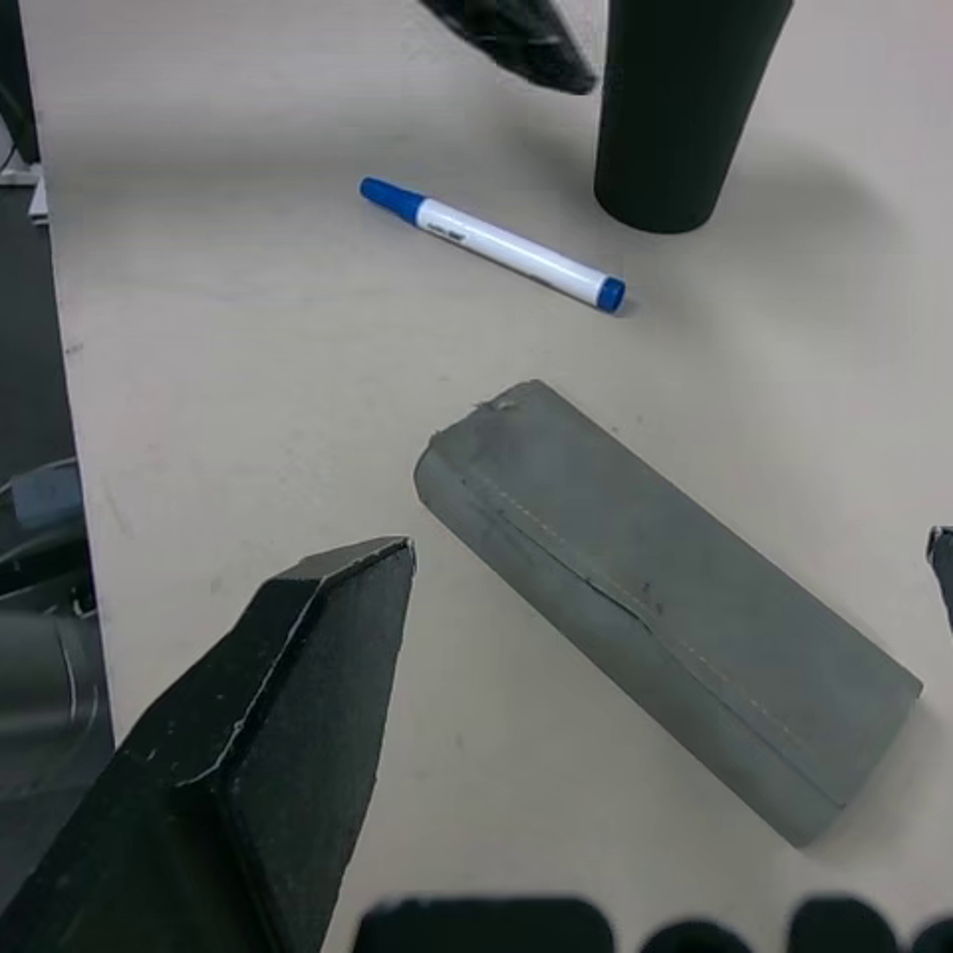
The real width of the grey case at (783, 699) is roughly 53 millimeters.
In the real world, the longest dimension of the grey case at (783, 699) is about 148 millimeters.
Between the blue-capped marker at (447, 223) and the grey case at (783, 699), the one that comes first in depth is the grey case.
